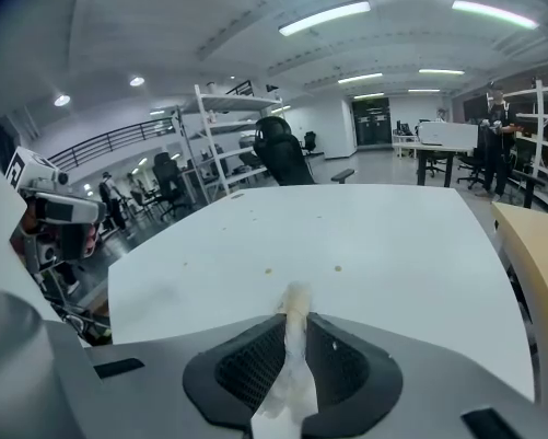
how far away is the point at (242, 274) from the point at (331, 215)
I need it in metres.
My estimate is 0.195 metres.
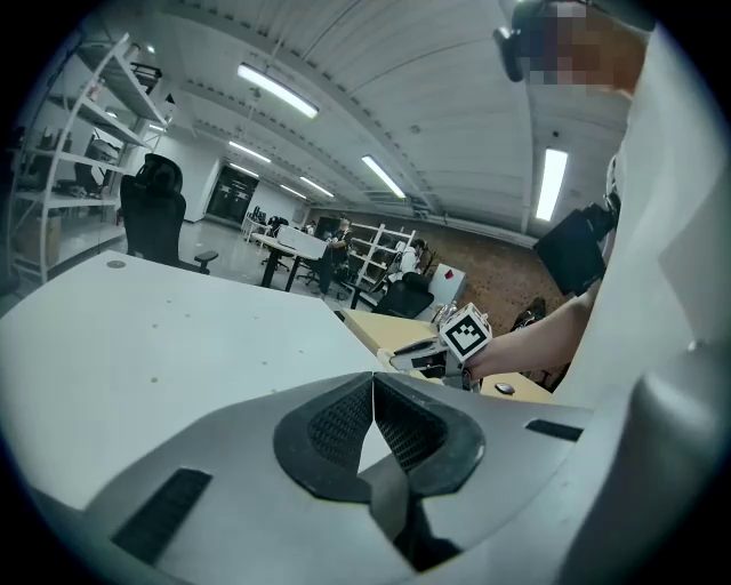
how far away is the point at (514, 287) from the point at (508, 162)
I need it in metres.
My estimate is 2.132 metres.
